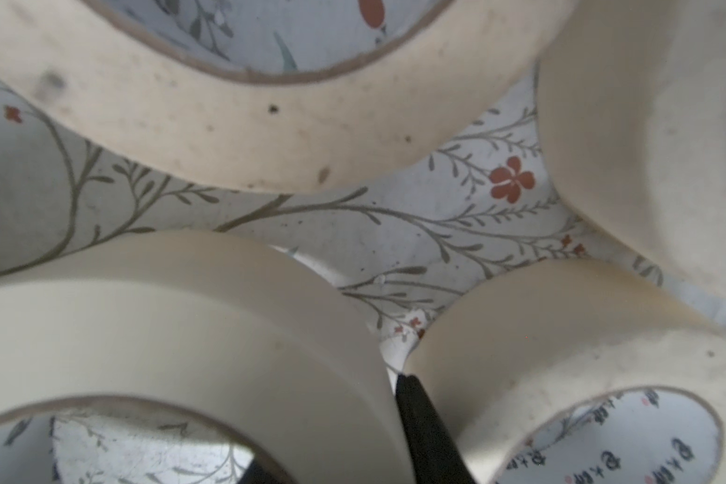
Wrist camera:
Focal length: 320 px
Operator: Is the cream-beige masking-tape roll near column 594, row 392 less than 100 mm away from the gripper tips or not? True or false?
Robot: True
